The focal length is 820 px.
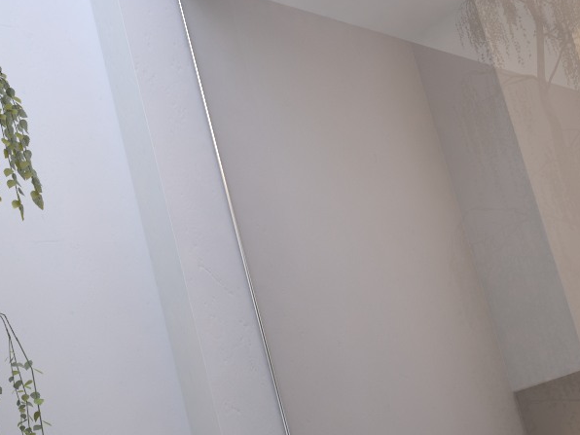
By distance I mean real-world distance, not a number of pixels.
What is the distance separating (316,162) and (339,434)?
1.03 metres

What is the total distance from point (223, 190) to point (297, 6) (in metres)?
0.81

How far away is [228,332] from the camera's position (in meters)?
3.29

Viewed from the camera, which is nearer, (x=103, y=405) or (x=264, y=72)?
(x=103, y=405)

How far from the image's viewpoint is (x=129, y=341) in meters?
3.24

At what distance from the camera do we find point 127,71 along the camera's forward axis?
3.58 meters

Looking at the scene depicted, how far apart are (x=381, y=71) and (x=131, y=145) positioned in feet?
3.79

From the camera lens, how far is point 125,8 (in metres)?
3.65

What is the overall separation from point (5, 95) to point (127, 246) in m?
1.41

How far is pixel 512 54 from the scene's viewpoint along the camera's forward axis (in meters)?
2.50

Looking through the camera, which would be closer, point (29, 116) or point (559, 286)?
point (559, 286)

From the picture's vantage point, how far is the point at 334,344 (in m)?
3.06

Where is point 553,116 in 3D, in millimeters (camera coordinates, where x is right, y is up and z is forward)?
(768, 306, 2381)

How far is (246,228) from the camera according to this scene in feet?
11.4

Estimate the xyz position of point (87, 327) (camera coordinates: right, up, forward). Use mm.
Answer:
(-718, -409, 3165)

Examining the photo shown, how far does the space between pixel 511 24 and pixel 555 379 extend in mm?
1096

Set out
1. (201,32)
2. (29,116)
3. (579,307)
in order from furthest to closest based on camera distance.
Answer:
(201,32)
(29,116)
(579,307)

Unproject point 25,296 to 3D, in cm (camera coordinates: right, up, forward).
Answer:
(-90, -29, 308)

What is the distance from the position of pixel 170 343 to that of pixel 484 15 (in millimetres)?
1715

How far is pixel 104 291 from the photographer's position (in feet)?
10.7

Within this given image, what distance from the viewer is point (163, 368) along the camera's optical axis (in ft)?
10.8

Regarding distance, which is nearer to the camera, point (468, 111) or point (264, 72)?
point (468, 111)

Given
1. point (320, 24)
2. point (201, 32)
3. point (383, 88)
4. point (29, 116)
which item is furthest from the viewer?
point (201, 32)
